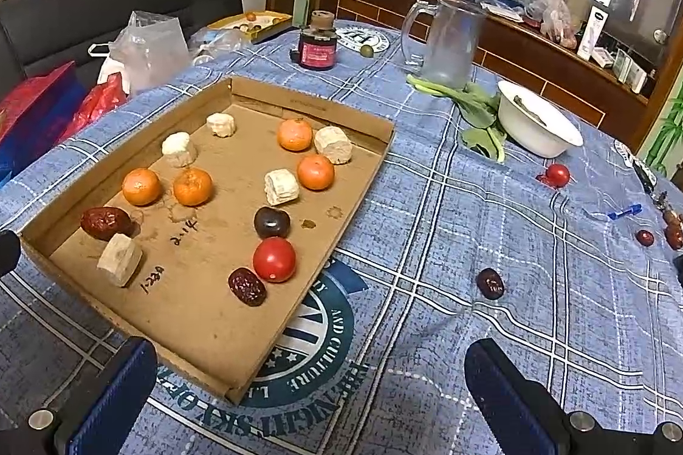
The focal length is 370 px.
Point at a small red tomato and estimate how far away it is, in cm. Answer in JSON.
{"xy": [273, 260], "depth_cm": 25.0}
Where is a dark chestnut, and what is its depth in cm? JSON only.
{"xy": [490, 282], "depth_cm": 27.4}
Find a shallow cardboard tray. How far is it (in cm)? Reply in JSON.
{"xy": [179, 301], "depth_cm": 24.2}
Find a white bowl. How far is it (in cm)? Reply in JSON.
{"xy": [547, 134], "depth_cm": 40.3}
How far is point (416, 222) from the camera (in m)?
0.326
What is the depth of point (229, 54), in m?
0.520
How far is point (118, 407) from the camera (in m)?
0.075
